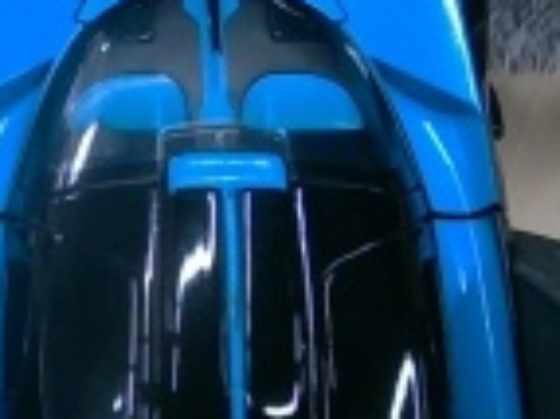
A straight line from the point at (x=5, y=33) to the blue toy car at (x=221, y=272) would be 3.5 cm long.
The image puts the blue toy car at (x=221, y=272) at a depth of 7.7 cm.
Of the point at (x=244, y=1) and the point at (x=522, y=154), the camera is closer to the point at (x=244, y=1).
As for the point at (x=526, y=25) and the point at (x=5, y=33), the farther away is the point at (x=526, y=25).
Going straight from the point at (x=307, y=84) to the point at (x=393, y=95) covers 0.9 cm.
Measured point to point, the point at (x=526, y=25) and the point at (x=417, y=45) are 9.4 cm apart.
